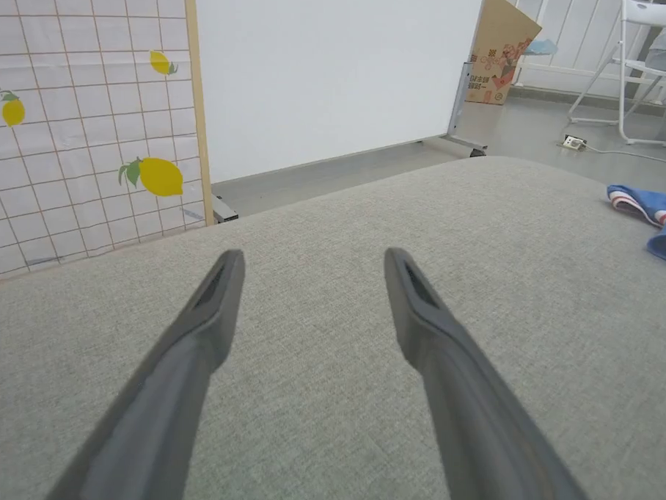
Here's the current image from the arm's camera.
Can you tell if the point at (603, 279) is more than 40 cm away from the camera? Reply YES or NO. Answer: NO
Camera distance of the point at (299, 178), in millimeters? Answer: about 1080 mm
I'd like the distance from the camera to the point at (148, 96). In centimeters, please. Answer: about 54.7 cm
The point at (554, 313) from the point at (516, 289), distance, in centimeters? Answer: about 2.5 cm
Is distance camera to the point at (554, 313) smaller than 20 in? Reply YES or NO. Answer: YES
